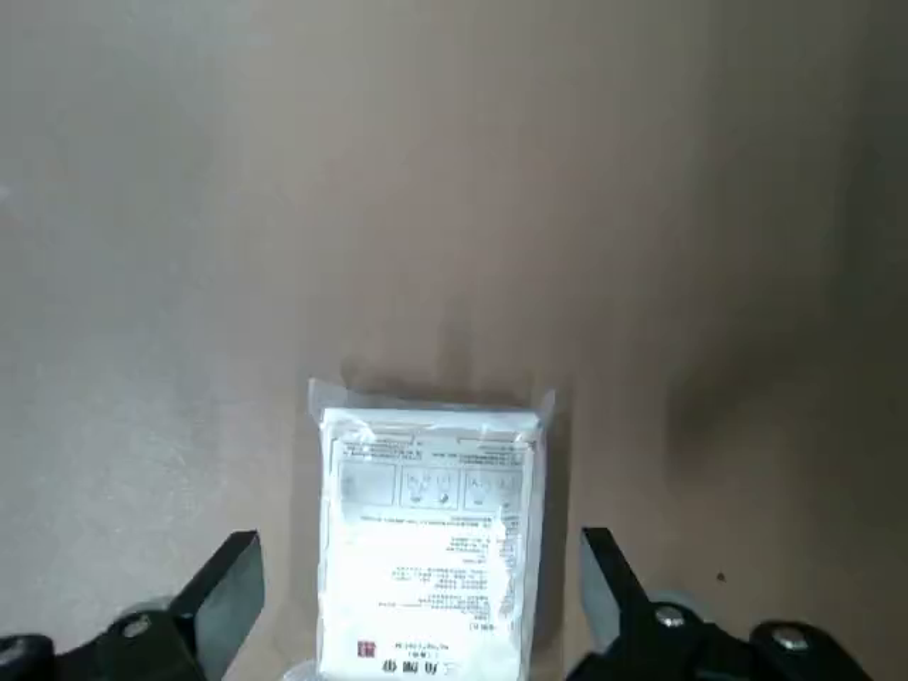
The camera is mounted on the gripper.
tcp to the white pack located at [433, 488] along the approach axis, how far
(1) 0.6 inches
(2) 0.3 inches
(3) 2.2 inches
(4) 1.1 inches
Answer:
4
